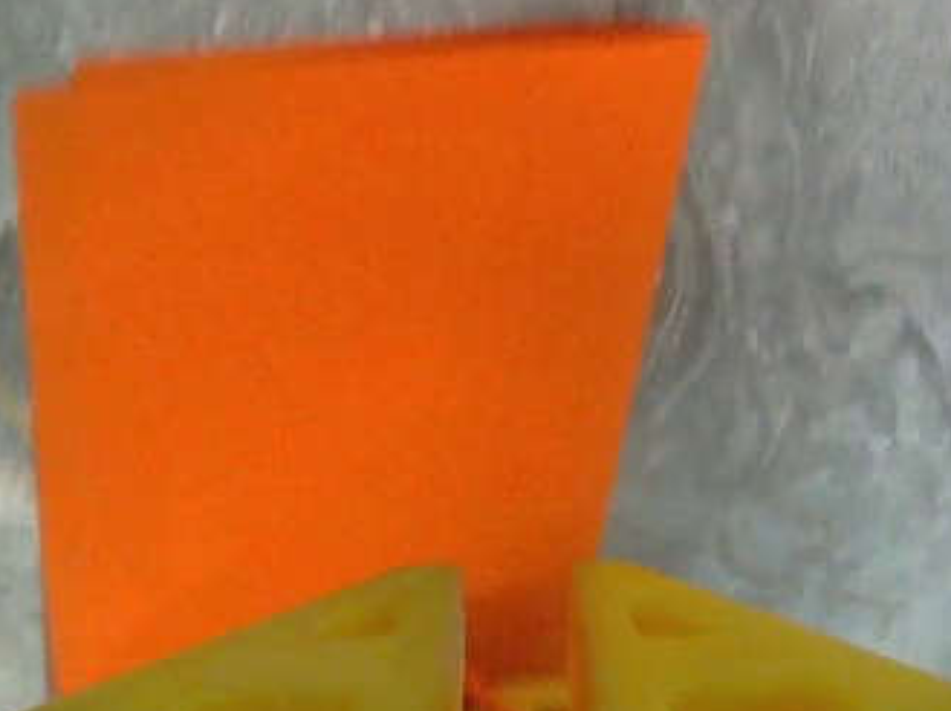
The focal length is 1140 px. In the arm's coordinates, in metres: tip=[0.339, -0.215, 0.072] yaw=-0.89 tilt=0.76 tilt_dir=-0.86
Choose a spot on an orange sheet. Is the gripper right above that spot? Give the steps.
Orange sheet: pixel (342, 281)
Going straight down, the gripper lands at: (171, 354)
Offset right in the image ≈ 0.023 m
Offset up in the image ≈ 0.002 m
Image right, in the arm's axes = (cos(yaw), sin(yaw)) = (cos(-0.89), sin(-0.89)) = (0.629, -0.777)
Image up, in the arm's axes = (-sin(yaw), cos(yaw)) = (0.777, 0.629)
Move = offset right × image right + offset up × image up = 0.023 × (0.629, -0.777) + 0.002 × (0.777, 0.629) = (0.016, -0.017) m
Target = tip + move = (0.339, -0.215) + (0.016, -0.017) = (0.355, -0.232) m
Distance to move = √(0.016² + (-0.017)²) = 0.023 m
Lined up (within 0.02 m)? 0.023 ≥ 0.02, so no
